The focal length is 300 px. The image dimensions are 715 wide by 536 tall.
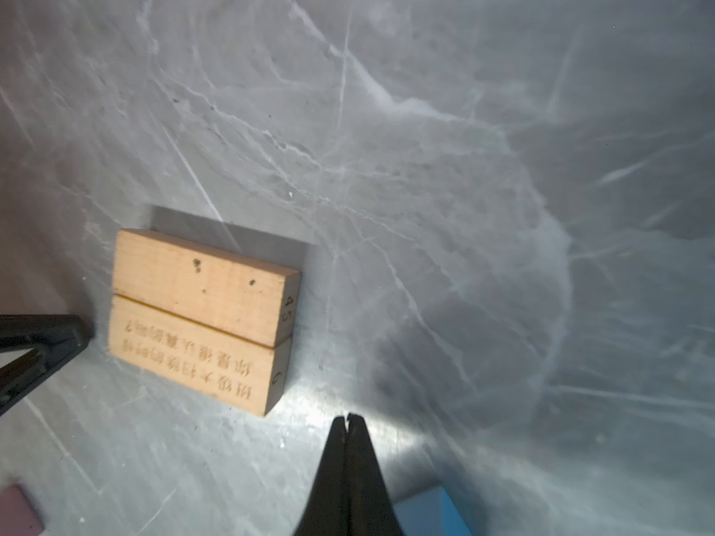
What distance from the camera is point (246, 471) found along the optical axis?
0.13m

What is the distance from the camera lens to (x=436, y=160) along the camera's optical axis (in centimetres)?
10.1

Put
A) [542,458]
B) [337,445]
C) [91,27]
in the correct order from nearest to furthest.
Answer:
[337,445]
[542,458]
[91,27]

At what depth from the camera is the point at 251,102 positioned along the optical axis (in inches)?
4.49

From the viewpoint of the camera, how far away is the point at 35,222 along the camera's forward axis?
14.6cm

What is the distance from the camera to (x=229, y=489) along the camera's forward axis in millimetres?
134

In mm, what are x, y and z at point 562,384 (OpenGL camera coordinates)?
(65, -35, -99)

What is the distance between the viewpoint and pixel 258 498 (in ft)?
0.43

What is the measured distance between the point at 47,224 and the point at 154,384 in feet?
0.31

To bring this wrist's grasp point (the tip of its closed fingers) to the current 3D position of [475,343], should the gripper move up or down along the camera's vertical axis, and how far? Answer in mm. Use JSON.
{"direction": "up", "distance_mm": 24}

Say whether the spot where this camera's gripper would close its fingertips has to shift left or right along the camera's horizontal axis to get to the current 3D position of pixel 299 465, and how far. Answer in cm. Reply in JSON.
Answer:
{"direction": "left", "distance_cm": 2.0}

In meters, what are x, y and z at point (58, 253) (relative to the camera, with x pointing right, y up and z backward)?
(-0.149, 0.007, -0.145)

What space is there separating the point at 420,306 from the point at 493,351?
0.089 ft

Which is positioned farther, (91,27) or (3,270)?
(3,270)

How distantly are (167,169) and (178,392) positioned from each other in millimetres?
93

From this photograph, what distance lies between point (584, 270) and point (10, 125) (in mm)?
260

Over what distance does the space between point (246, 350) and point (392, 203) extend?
72 mm

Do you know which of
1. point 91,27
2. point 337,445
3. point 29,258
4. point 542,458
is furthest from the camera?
point 29,258

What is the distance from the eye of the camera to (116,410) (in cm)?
14.5

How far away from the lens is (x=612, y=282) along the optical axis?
0.09 metres

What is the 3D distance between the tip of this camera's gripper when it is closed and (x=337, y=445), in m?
0.02

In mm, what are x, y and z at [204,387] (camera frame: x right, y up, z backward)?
(-58, -42, -114)

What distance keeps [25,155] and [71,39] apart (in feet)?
0.19

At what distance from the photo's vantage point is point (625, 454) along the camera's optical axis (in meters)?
0.10

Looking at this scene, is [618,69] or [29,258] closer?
[618,69]

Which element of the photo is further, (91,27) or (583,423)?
(91,27)

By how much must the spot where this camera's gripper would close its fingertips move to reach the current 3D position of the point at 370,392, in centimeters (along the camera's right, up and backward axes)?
(0.9, 0.4, -1.9)
